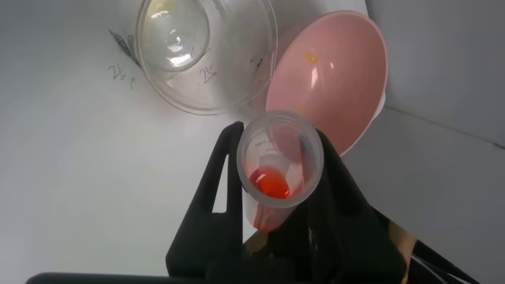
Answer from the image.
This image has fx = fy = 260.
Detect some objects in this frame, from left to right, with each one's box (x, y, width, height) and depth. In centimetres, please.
- clear glass bowl: [135, 0, 143, 115], 24.1 cm
- pink bowl: [266, 11, 121, 144], 29.8 cm

